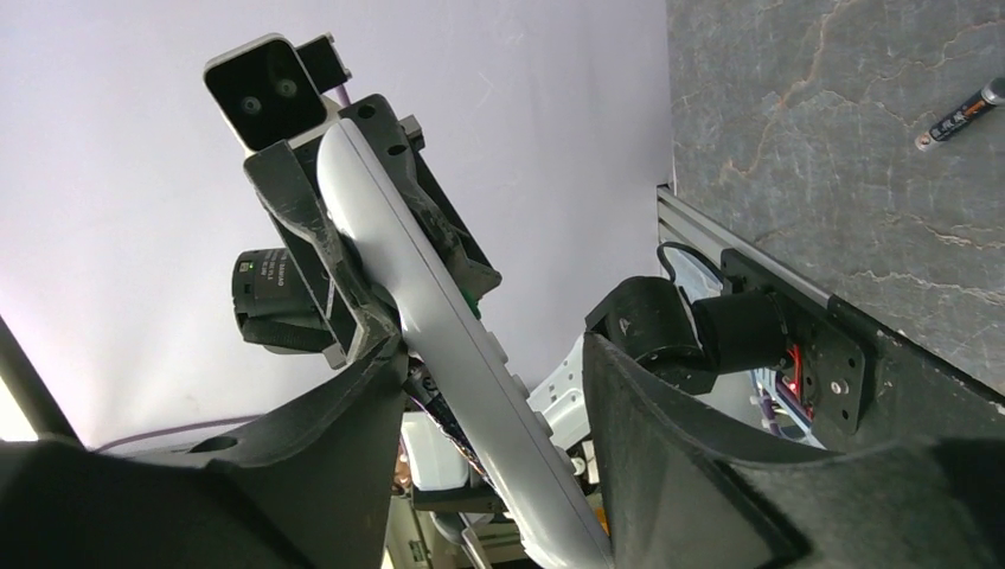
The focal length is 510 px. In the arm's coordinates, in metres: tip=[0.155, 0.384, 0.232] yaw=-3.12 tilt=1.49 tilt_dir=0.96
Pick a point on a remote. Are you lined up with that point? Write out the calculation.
Remote: pixel (415, 279)
Going straight down, the gripper lands: right of the picture
Error right in the picture ≈ -0.026 m
Error up in the picture ≈ 0.012 m
Picture right, in the arm's axes = (cos(yaw), sin(yaw)) = (cos(-3.12), sin(-3.12)) = (-1.000, -0.022)
Picture up, in the arm's axes = (-sin(yaw), cos(yaw)) = (0.022, -1.000)
Move = error right * picture right + error up * picture up = -0.026 * (-1.000, -0.022) + 0.012 * (0.022, -1.000) = (0.026, -0.011) m
Target = tip + move = (0.155, 0.384) + (0.026, -0.011) = (0.181, 0.373) m
Length of the move = sqrt(0.026^2 + (-0.011)^2) = 0.028 m
Lined up (within 0.02 m)? 0.028 >= 0.02, so no
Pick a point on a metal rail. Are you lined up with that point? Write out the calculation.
Metal rail: pixel (737, 240)
Going straight down, the gripper lands: right of the picture
Error right in the picture ≈ 0.053 m (as if seen from straight overhead; perspective puts the point's pixel left of the landing spot)
Error up in the picture ≈ -0.326 m
Picture right, in the arm's axes = (cos(yaw), sin(yaw)) = (cos(-3.12), sin(-3.12)) = (-1.000, -0.022)
Picture up, in the arm's axes = (-sin(yaw), cos(yaw)) = (0.022, -1.000)
Move = error right * picture right + error up * picture up = 0.053 * (-1.000, -0.022) + (-0.326) * (0.022, -1.000) = (-0.060, 0.325) m
Target = tip + move = (0.155, 0.384) + (-0.060, 0.325) = (0.095, 0.709) m
Length of the move = sqrt((-0.060)^2 + 0.325^2) = 0.330 m
Lined up (within 0.02 m)? 0.330 >= 0.02, so no
